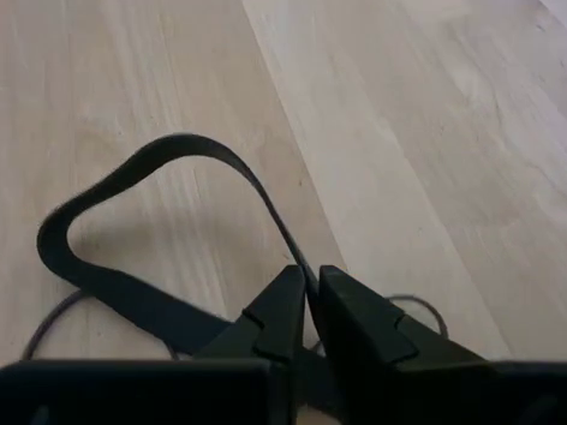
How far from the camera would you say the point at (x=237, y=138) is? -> The depth is 7 in.
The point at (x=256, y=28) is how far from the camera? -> It's roughly 8 in from the lens.
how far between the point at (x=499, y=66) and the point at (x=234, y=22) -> approx 6 in
